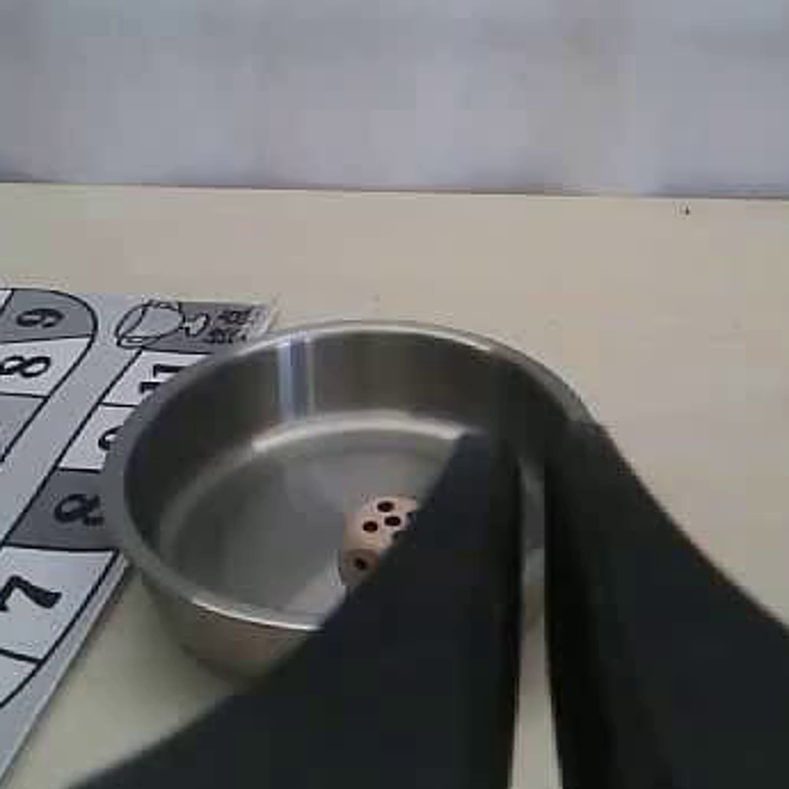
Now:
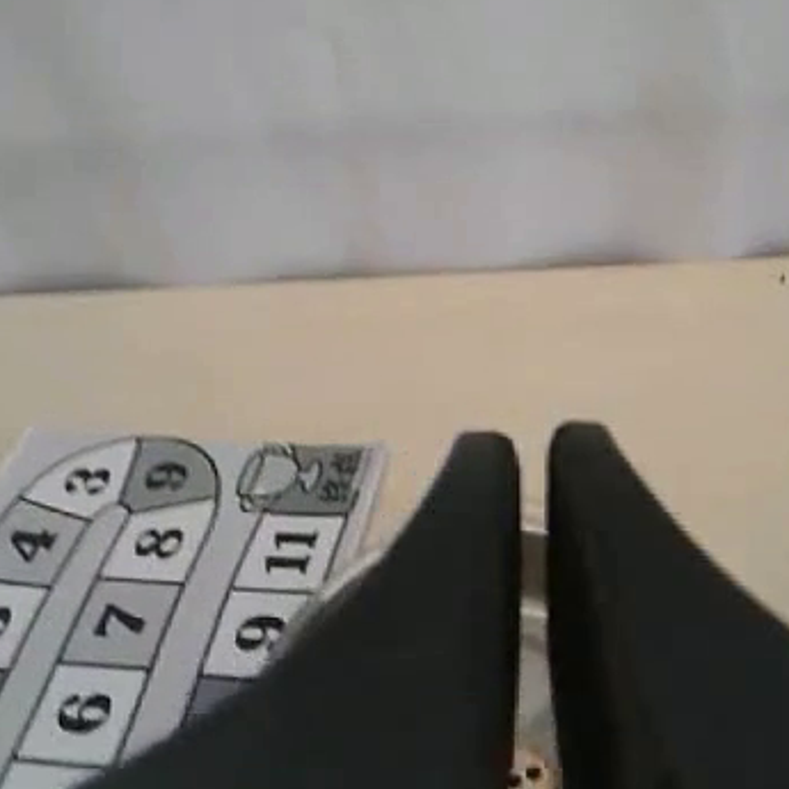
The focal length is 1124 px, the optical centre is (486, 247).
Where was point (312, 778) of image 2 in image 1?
on the gripper
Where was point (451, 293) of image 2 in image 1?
[357, 205]
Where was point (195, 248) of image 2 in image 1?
[97, 143]
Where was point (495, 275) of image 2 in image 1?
[402, 196]
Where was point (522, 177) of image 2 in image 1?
[438, 90]
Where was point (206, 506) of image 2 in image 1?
[80, 341]
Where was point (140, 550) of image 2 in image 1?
[3, 370]
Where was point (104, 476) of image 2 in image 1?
out of view
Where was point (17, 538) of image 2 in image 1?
out of view
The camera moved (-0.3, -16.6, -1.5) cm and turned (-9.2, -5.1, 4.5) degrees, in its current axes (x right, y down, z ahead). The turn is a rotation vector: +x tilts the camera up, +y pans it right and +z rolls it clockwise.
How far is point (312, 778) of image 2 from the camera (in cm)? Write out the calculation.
In image 1: it moves with the camera, so can't triangulate
Estimated depth ~ 5.7 cm
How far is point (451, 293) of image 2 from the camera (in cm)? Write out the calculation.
In image 1: (357, 205)
Lens distortion: small
With the camera's turn undone = (357, 205) rotated by (9.2, 5.1, -4.5) degrees = (446, 29)
Parallax in y = 29 - 293 = -264 px
Pixels from centre = 29 - 247 = -218 px
Depth = (focal length * move down - pixels from centre * move ahead) / parallax = (1124 * (-16.6) - (-218) * (-1.5)) / (-264) = (-18658.4 - 327) / (-264) = -18985.4 / (-264) = 71.9 cm
